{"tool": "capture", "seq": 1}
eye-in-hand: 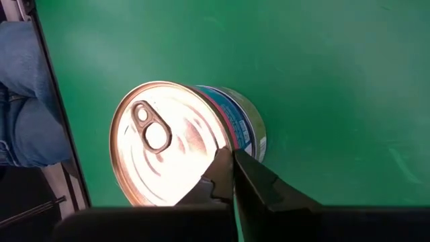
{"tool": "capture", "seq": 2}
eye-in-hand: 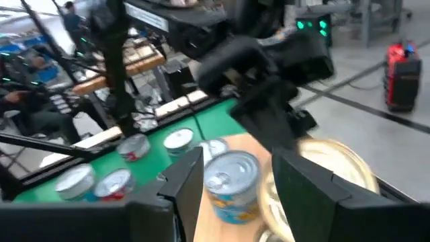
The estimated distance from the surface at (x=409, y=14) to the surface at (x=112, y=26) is 496.6 cm.
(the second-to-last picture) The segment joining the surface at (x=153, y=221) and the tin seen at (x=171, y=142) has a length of 7.6 cm.
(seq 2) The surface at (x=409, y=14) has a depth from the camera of 362.6 cm.
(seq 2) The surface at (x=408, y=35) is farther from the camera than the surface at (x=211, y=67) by 288.6 cm.
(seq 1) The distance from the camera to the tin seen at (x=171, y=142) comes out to 11.1 cm.
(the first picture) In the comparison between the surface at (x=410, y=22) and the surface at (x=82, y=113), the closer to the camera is the surface at (x=410, y=22).
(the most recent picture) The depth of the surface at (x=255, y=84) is 20.8 cm.
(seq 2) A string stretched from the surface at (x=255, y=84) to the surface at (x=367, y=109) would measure 226.9 cm.
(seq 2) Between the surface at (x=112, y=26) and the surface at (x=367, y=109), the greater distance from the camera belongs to the surface at (x=367, y=109).
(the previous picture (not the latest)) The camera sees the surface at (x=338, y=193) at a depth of 14.7 cm.
